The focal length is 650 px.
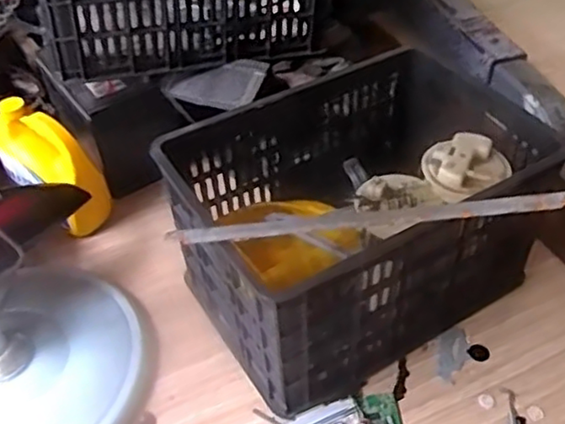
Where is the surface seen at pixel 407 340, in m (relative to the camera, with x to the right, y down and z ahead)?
(0.183, 0.188, 0.944)

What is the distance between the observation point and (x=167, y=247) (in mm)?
1127

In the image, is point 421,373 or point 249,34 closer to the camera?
point 421,373

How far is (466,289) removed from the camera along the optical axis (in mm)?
955

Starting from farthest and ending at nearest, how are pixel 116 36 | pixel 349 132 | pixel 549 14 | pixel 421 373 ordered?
1. pixel 549 14
2. pixel 349 132
3. pixel 116 36
4. pixel 421 373

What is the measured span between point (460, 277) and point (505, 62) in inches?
23.31

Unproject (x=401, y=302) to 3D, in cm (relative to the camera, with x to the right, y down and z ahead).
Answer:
(15.9, 12.1, 86.3)

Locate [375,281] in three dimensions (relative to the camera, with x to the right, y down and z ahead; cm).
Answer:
(11.3, 8.5, 79.1)

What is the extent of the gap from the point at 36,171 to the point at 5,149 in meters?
0.064

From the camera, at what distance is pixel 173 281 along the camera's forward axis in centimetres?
107.7

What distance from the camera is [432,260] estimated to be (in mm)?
817

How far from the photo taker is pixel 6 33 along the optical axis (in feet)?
4.393

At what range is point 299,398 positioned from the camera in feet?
2.802

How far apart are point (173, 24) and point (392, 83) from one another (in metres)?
0.364

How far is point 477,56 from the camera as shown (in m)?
1.354

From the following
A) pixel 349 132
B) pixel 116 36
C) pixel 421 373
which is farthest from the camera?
pixel 349 132

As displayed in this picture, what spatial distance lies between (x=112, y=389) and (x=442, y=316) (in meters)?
0.488

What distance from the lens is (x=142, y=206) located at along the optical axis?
1226mm

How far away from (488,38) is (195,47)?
0.649m

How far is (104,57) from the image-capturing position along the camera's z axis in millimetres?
1044

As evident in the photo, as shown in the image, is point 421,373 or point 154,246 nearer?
point 421,373

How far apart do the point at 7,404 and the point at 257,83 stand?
60.4 centimetres

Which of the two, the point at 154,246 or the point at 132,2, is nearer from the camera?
the point at 132,2
